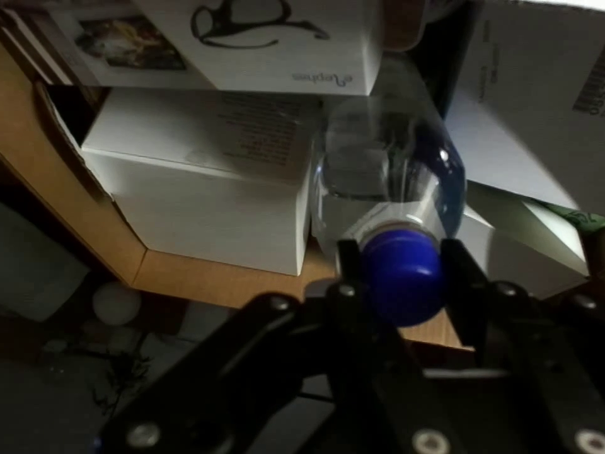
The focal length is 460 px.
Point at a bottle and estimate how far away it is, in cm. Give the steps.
Location: (387, 186)
Endpoints: (311, 187), (464, 193)
Span in the image = sqrt((464 - 311)^2 + (193 - 187)^2) = 153 px
Real span: about 6.6 cm
Depth = focal length * real span / span in the image = 460 * 6.6 / 153 = 19.8 cm
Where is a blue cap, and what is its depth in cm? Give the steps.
Location: (399, 254)
Endpoints: (397, 230), (410, 325)
Span in the image = sqrt((410 - 397)^2 + (325 - 230)^2) = 96 px
Real span: about 3.2 cm
Depth = focal length * real span / span in the image = 460 * 3.2 / 96 = 15.3 cm
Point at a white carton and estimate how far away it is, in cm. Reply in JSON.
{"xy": [194, 155], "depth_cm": 29.1}
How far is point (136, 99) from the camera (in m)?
0.306
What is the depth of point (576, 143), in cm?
23.3
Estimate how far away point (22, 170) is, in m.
0.257
